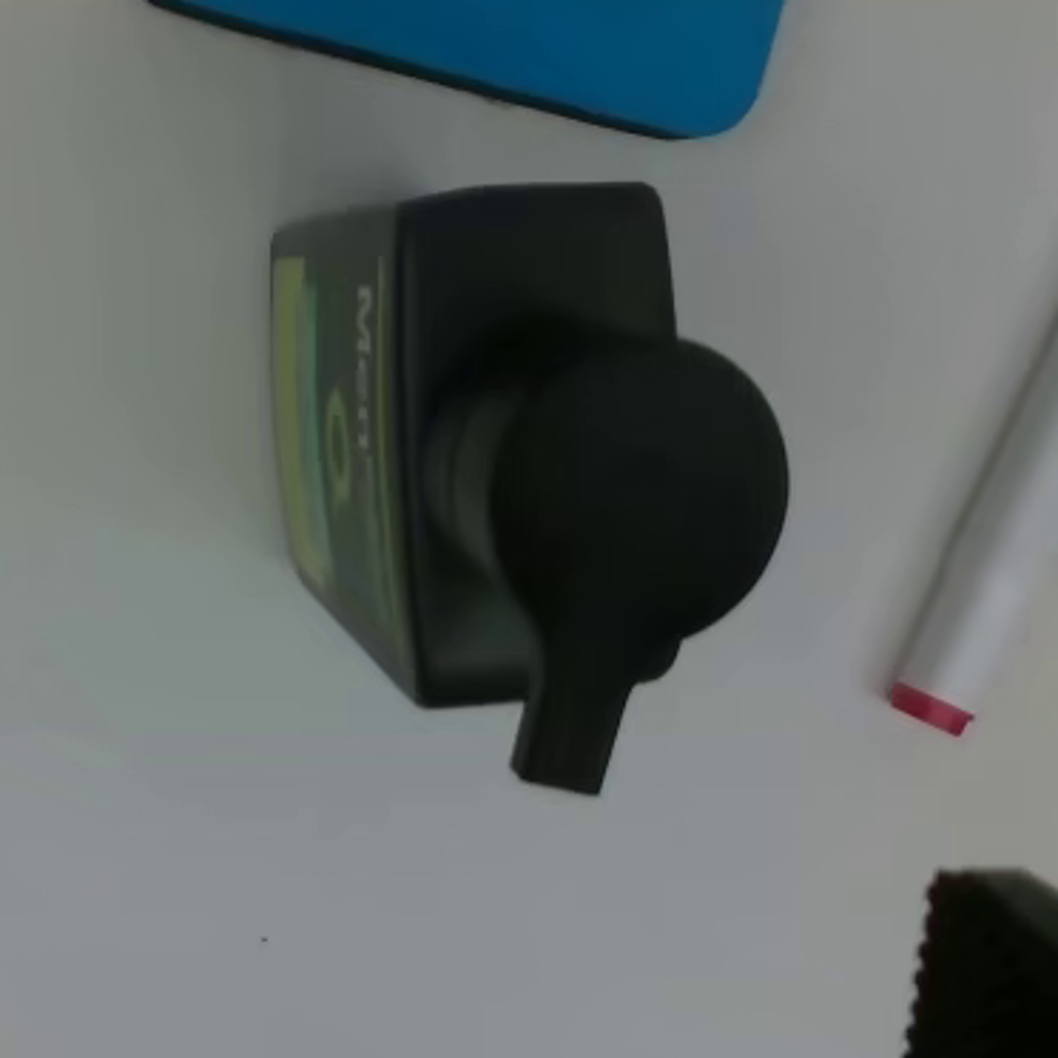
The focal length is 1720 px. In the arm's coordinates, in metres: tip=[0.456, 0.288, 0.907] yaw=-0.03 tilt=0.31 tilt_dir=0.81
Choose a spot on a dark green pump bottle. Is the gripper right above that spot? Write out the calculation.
Dark green pump bottle: pixel (538, 484)
Spot straight below the gripper: (108, 512)
Offset right in the image ≈ 0.030 m
Offset up in the image ≈ 0.024 m
Image right, in the arm's axes = (cos(yaw), sin(yaw)) = (cos(-0.03), sin(-0.03)) = (1.000, -0.030)
Image up, in the arm's axes = (-sin(yaw), cos(yaw)) = (0.030, 1.000)
Move = offset right × image right + offset up × image up = 0.030 × (1.000, -0.030) + 0.024 × (0.030, 1.000) = (0.031, 0.023) m
Goal = tip + move = (0.456, 0.288) + (0.031, 0.023) = (0.487, 0.311) m
Length of the move = √(0.031² + 0.023²) = 0.039 m
Lined up (within 0.02 m)? 0.039 ≥ 0.02, so no
